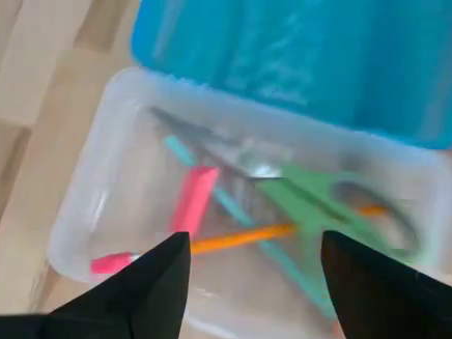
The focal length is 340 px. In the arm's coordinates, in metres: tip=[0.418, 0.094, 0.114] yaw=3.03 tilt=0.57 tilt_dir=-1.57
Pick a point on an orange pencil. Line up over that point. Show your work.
Orange pencil: at (244, 241)
Where the gripper would land: (257, 249)
Error right in the picture ~ -0.009 m
Error up in the picture ~ 0.006 m
Picture right, in the arm's axes = (cos(yaw), sin(yaw)) = (cos(3.03), sin(3.03)) = (-0.994, 0.111)
Picture up, in the arm's axes = (-sin(yaw), cos(yaw)) = (-0.111, -0.994)
Move = error right * picture right + error up * picture up = -0.009 * (-0.994, 0.111) + 0.006 * (-0.111, -0.994) = (0.008, -0.007) m
Goal = tip + move = (0.418, 0.094) + (0.008, -0.007) = (0.426, 0.087) m
Length of the move = sqrt(0.008**2 + (-0.007)**2) = 0.011 m
Lined up to begin with (within 0.02 m)? 0.011 < 0.02, so yes
